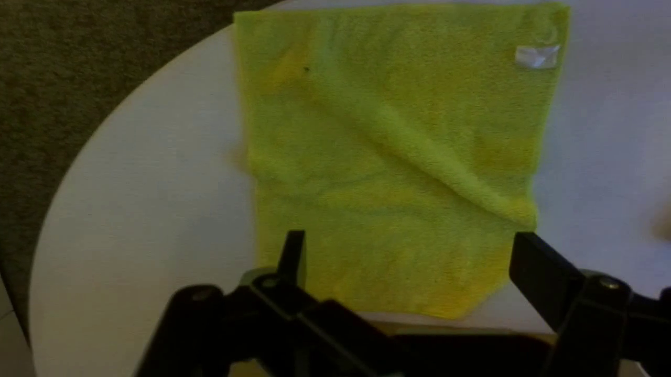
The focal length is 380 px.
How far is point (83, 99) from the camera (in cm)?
137.5
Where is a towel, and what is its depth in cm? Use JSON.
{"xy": [397, 106], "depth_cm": 39.4}
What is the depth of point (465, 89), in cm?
37.6
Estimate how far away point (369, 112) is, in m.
0.400
